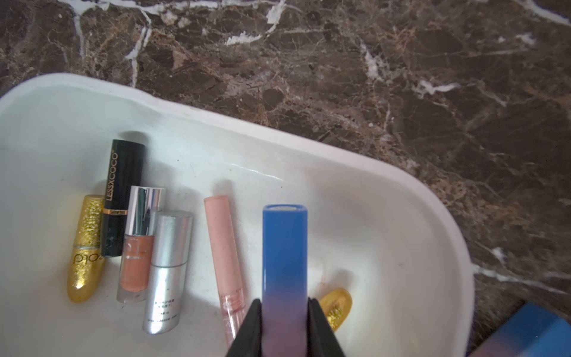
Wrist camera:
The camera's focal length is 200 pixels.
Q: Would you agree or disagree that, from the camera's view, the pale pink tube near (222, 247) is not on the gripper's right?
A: Agree.
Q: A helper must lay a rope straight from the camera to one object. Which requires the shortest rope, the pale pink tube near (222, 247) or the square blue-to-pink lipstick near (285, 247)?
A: The square blue-to-pink lipstick.
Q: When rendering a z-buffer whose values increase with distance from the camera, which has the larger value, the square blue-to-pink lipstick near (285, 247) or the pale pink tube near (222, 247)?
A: The pale pink tube.
